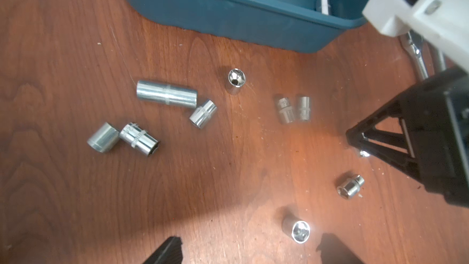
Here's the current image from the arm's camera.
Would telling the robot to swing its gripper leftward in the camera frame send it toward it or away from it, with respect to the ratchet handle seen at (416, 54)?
away from it

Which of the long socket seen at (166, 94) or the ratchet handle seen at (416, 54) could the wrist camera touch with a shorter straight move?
the long socket

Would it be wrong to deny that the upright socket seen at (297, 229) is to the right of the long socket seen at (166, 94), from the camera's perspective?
yes

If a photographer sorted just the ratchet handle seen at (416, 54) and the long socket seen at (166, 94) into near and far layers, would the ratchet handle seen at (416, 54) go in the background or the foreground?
the background

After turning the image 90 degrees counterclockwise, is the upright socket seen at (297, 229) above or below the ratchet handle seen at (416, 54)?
below

